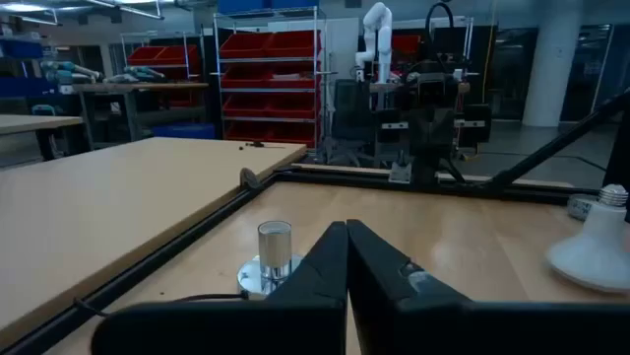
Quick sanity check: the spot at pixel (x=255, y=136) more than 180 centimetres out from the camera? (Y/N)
Y
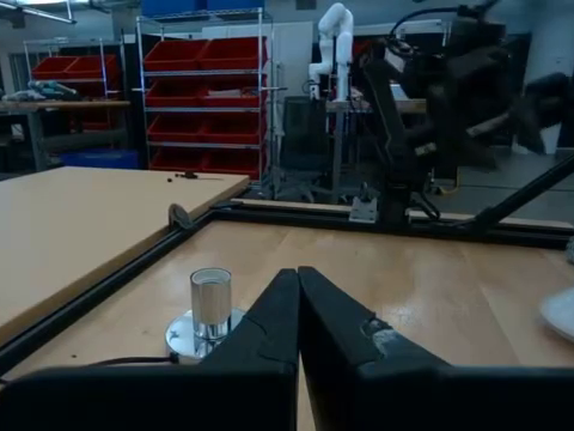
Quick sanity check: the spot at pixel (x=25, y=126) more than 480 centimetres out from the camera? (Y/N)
N
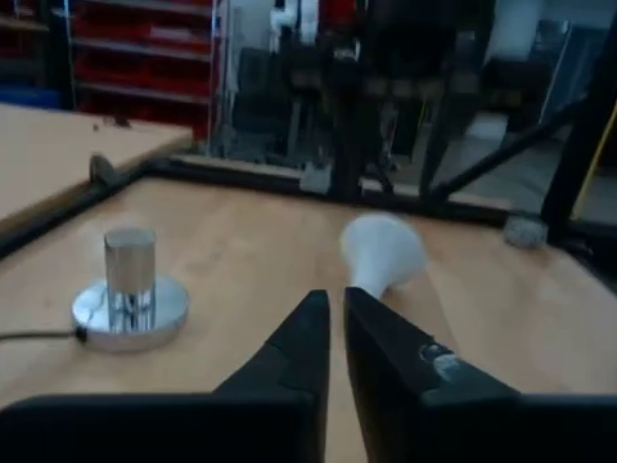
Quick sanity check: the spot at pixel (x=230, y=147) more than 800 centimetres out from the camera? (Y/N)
N
